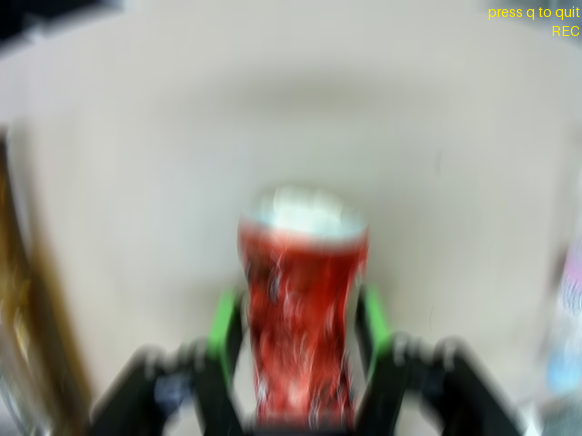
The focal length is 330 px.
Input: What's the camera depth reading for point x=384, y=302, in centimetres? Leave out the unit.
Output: 16.9
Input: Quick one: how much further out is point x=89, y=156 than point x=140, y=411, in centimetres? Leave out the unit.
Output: 7.2
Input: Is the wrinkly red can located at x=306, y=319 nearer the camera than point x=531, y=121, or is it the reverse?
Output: wrinkly red can located at x=306, y=319
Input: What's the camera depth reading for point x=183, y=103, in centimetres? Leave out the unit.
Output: 14.6
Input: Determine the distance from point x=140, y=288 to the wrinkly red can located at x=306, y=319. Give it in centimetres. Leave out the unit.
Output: 9.6
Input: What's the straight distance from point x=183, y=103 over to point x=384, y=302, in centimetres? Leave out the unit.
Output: 14.5
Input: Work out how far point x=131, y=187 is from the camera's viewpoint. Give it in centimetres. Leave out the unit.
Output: 15.3
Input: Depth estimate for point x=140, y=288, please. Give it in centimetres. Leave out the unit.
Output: 16.4
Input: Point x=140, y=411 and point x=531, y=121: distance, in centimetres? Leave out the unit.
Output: 22.9
